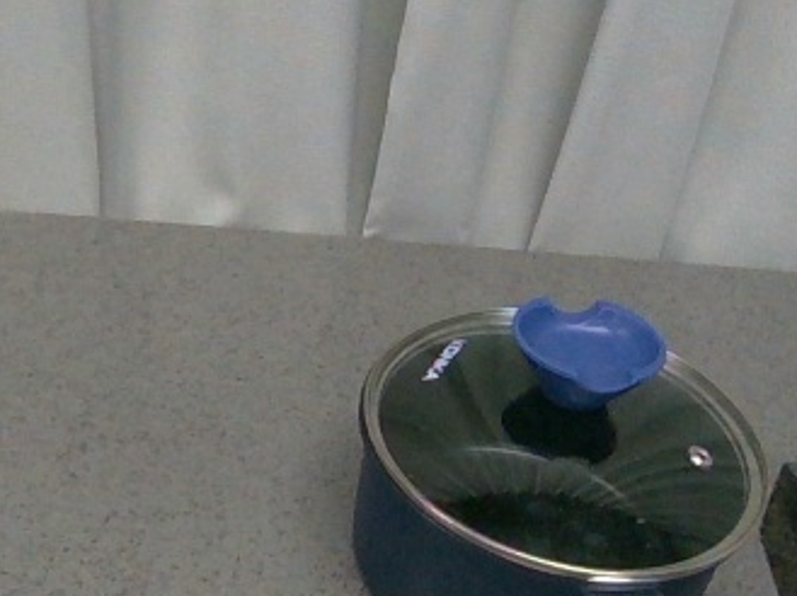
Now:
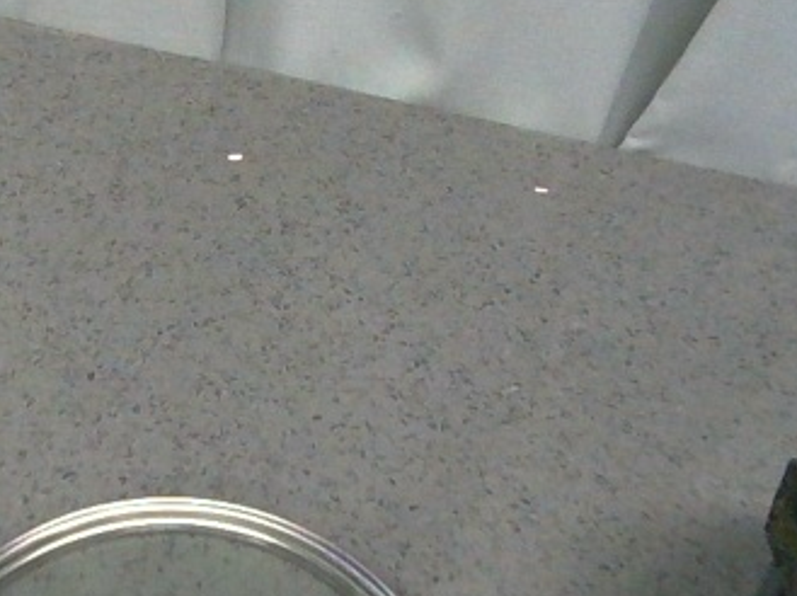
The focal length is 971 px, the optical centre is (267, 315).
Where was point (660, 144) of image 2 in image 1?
[382, 230]
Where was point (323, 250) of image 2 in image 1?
[170, 305]
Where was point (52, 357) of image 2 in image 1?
[6, 368]
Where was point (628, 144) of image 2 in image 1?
[365, 233]
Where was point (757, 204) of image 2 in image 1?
[447, 258]
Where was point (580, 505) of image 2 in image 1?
[326, 407]
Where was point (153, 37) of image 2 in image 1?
[55, 206]
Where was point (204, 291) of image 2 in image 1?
[97, 330]
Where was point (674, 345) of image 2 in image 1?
[389, 330]
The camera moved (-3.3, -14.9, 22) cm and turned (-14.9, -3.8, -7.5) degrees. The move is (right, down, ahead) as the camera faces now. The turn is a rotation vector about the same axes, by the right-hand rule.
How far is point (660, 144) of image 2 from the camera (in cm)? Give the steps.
Same point in image 1: (382, 230)
Lens distortion: small
With the camera's turn undone = (382, 230) rotated by (14.9, 3.8, 7.5) degrees = (485, -17)
Disparity in x = 485 - 660 = -175 px
Pixels from centre = 485 - 267 = 218 px
Depth = (focal length * move right - pixels from centre * move ahead) / disparity = (971 * (-3.3) - 218 * 22) / (-175) = (-3204.3 - 4796) / (-175) = -8000.3 / (-175) = 45.7 cm
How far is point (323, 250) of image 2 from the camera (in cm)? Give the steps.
Same point in image 1: (170, 305)
Lens distortion: small
With the camera's turn undone = (170, 305) rotated by (14.9, 3.8, 7.5) degrees = (252, 38)
Disparity in y = 38 - 250 = -212 px
Pixels from centre = 38 - 315 = -277 px
Depth = (focal length * move down - pixels from centre * move ahead) / disparity = (971 * (-14.9) - (-277) * 22) / (-212) = (-14467.9 - (-6094)) / (-212) = -8373.9 / (-212) = 39.5 cm
